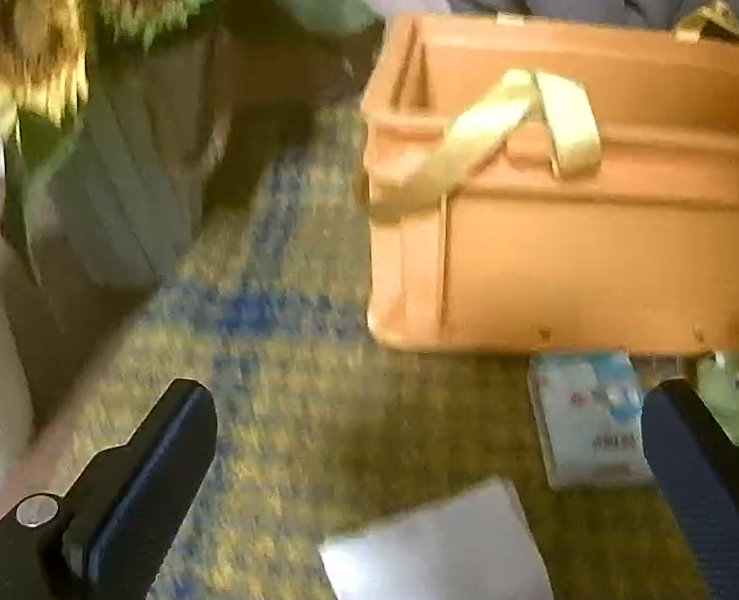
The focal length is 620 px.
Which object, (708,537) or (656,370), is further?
(656,370)

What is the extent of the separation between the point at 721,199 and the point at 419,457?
0.628ft

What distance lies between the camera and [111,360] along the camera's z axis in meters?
0.348

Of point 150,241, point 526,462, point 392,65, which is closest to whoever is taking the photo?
point 526,462

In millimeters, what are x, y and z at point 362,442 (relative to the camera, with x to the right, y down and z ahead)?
(-4, 70, 299)

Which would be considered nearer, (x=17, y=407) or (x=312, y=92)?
(x=17, y=407)

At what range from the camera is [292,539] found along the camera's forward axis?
0.846 ft

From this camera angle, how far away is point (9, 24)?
229 mm

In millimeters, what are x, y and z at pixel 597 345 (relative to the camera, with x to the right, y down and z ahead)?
(125, 27, 323)

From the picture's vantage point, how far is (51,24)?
0.732ft

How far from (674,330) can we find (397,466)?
0.176 m

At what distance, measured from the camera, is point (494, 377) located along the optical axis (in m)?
0.327

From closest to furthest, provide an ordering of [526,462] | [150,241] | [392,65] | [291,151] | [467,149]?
[467,149] < [526,462] < [392,65] < [150,241] < [291,151]

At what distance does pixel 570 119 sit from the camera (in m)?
0.238

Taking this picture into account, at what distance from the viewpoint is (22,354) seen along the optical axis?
1.166 ft

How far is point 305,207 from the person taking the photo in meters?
0.455

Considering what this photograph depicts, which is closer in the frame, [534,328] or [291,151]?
[534,328]

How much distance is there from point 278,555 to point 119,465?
186mm

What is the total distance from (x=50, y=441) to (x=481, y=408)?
0.236 metres

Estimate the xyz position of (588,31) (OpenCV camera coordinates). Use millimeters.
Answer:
(151, -184, 375)

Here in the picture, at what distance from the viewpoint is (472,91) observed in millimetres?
409

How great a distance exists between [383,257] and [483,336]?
71mm

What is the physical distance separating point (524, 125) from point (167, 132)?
0.208 meters
